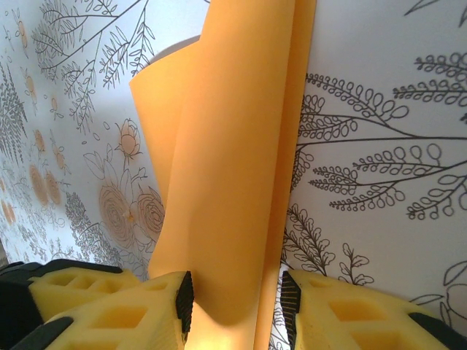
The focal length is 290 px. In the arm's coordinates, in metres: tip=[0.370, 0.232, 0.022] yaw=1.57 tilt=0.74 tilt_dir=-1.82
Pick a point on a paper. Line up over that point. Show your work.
Paper: pixel (227, 146)
Spot straight below the gripper: (239, 283)
Offset right in the image ≈ -0.001 m
Offset up in the image ≈ 0.045 m
Image right, in the arm's axes = (cos(yaw), sin(yaw)) = (cos(1.57), sin(1.57)) = (0.001, 1.000)
Image up, in the arm's axes = (-sin(yaw), cos(yaw)) = (-1.000, 0.001)
Move = offset right · image right + offset up · image up = -0.001 · (0.001, 1.000) + 0.045 · (-1.000, 0.001) = (-0.045, -0.001) m
Goal = tip + move = (0.370, 0.232) + (-0.045, -0.001) = (0.325, 0.231) m
Distance to move = √((-0.045)² + (-0.001)²) = 0.045 m
Lined up before the move (within 0.02 m)? 0.045 ≥ 0.02, so no
